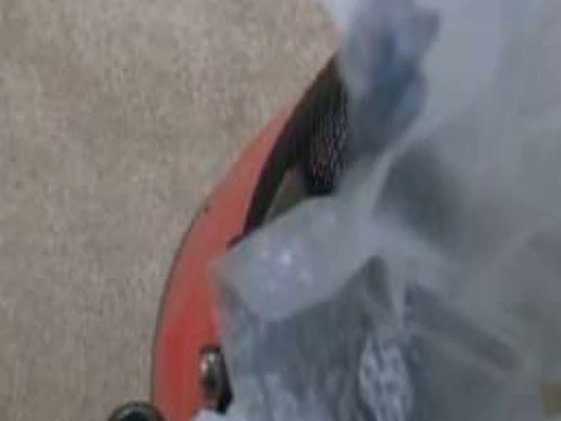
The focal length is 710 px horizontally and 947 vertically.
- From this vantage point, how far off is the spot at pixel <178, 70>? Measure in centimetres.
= 57.2
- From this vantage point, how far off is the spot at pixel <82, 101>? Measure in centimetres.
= 53.1
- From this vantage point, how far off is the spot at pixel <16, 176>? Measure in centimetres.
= 48.9
